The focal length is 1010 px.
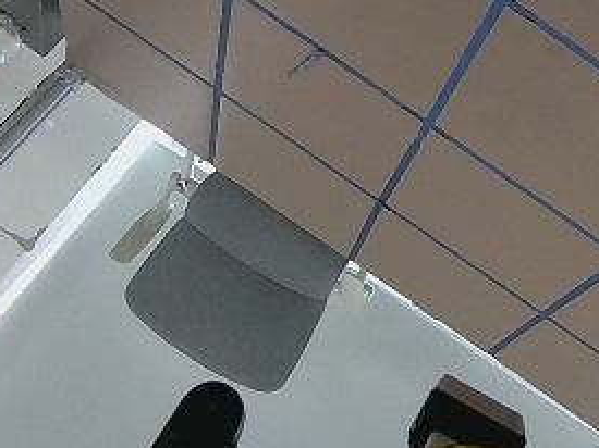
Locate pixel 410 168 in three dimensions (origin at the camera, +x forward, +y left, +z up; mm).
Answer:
(1094, -120, 60)

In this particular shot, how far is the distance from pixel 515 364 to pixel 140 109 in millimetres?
629

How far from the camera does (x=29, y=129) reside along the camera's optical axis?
56.69 inches

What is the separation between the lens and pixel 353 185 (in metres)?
1.22

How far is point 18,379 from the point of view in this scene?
251.4 cm

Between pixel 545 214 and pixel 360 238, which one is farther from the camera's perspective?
pixel 360 238

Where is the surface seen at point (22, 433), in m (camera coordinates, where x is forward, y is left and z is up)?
(2.480, 0.637, -0.489)

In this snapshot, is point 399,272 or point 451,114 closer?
point 451,114

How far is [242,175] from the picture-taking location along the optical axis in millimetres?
1413

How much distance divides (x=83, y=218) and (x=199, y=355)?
516 mm

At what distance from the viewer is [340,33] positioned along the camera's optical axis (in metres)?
0.96

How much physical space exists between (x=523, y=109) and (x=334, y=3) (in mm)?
198

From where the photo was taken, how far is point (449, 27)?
0.84m

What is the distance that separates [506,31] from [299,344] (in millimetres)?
1618

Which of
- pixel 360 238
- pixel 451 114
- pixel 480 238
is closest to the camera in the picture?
pixel 451 114

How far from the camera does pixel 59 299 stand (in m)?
2.57

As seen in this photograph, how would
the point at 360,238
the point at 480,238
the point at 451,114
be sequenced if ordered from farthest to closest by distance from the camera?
the point at 360,238 > the point at 480,238 > the point at 451,114

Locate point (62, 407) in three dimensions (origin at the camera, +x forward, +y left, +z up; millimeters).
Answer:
(2500, 553, -434)

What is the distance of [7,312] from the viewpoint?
2.55 m

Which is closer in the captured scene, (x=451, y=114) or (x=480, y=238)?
(x=451, y=114)

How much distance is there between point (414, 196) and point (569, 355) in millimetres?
306

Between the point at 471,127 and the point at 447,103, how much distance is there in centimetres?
3.4

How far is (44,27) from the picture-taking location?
1.44m
